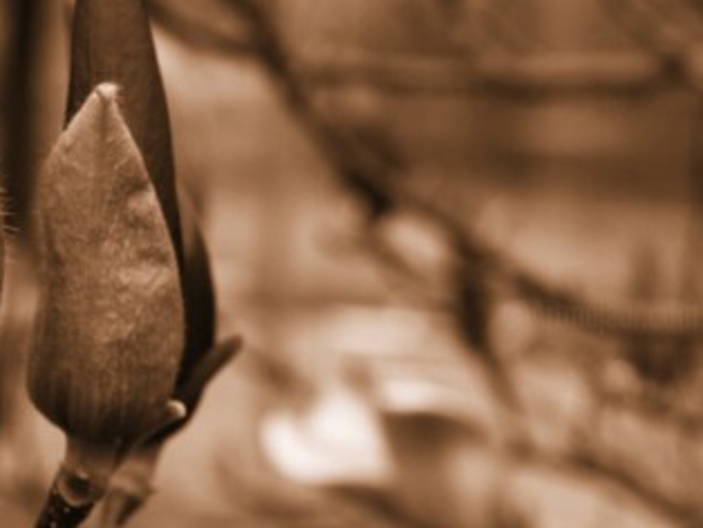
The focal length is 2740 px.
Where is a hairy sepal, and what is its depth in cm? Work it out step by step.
Location: (106, 285)
Opposite edges: (97, 92), (110, 450)
Span in the image = √((110 − 97)² + (450 − 92)²) = 358 px
Physical span ≈ 3.4 cm
Depth = focal length × physical span / span in the image = 2740 × 3.4 / 358 = 26.0 cm
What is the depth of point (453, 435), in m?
0.480
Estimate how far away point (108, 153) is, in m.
0.258
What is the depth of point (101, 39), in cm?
26.8
